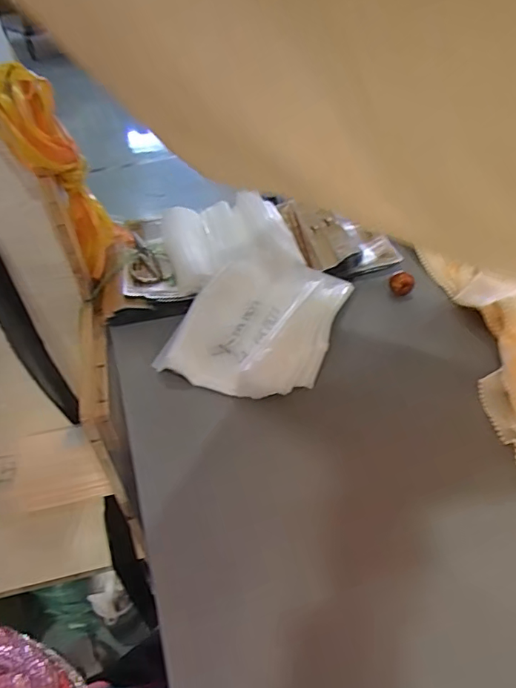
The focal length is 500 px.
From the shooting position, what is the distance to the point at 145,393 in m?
0.708

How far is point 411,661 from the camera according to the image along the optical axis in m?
0.453

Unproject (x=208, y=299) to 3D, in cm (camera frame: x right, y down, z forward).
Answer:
(-7.7, -6.9, 78.7)

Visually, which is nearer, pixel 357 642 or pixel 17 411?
pixel 357 642

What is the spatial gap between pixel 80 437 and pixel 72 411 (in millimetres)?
74

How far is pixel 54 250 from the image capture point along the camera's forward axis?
2.730 feet

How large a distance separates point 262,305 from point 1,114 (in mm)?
424

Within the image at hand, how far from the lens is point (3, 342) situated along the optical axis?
2.915ft

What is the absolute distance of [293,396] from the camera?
652 millimetres

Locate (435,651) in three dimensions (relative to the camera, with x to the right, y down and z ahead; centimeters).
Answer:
(16.1, 27.9, 45.2)

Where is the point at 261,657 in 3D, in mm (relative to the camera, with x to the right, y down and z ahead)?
(3, 297, 475)

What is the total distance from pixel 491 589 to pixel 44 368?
0.800 meters

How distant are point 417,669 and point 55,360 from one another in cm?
75.4

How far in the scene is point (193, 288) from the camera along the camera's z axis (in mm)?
805

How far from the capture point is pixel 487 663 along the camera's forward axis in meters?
0.438

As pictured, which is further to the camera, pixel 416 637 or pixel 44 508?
pixel 44 508

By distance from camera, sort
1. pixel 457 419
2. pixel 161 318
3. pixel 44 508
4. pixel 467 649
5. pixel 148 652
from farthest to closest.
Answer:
pixel 44 508
pixel 161 318
pixel 457 419
pixel 148 652
pixel 467 649

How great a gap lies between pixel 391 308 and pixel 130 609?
745 millimetres

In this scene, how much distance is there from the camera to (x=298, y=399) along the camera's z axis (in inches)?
25.50

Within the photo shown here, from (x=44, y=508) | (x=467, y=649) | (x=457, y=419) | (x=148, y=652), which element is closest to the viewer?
(x=467, y=649)

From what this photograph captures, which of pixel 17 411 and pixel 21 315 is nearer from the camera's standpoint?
pixel 21 315

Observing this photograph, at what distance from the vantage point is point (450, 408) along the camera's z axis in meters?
0.631

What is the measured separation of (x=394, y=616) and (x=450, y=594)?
0.056m
